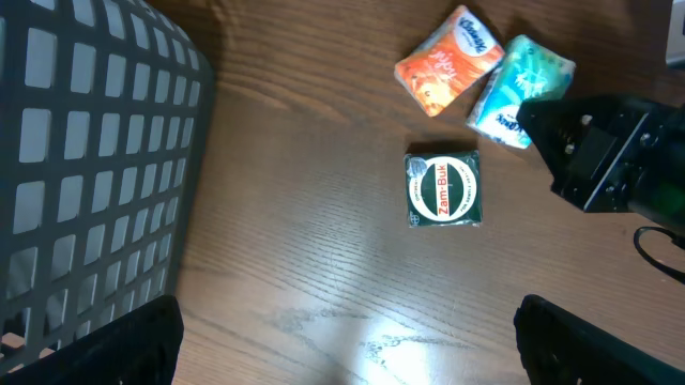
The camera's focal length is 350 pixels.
**In the image from the wrist camera, what shift lines the gripper up on the orange Kleenex tissue pack? Report lengths in cm. Reply in plain English.**
Go 9.0 centimetres to the right and 5.0 centimetres up.

**What move in the plane normal to the approach direction makes the tool tip face the packet at (533, 74) head-on? Report lengths in cm. Reply in plain English.**
Just 14.4 centimetres to the right and 3.7 centimetres up.

**How far forward along the approach axis does the orange Kleenex tissue pack sit relative to the gripper's fingertips? Report lengths in cm. Reply in plain English.**
About 22.0 centimetres along the axis.

**Along the line the hand is pointing, how far ahead of the fingertips does the packet at (533, 74) lie? Report lengths in cm. Reply in plain English.**
Estimated 20.6 centimetres.

**Measure how far the small green Zam-Buk box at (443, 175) is from the gripper's fingertips. Report lengths in cm. Reply in plain English.**
Distance is 21.9 centimetres.

